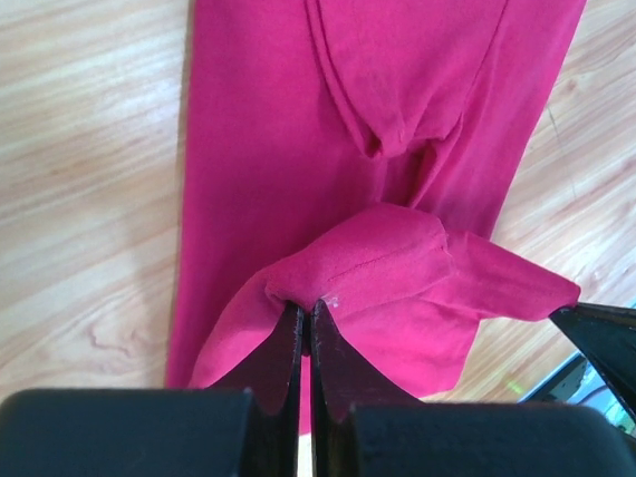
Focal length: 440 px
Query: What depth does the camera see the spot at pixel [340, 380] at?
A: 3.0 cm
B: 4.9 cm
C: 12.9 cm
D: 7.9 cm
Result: D: 7.9 cm
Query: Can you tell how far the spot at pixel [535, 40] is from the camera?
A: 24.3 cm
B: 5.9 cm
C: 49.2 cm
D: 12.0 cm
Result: A: 24.3 cm
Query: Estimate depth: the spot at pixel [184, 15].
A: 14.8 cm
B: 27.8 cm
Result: A: 14.8 cm
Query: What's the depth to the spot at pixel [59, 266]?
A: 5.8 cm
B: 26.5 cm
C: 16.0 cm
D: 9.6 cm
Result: C: 16.0 cm
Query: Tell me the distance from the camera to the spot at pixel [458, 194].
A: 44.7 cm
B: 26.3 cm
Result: B: 26.3 cm
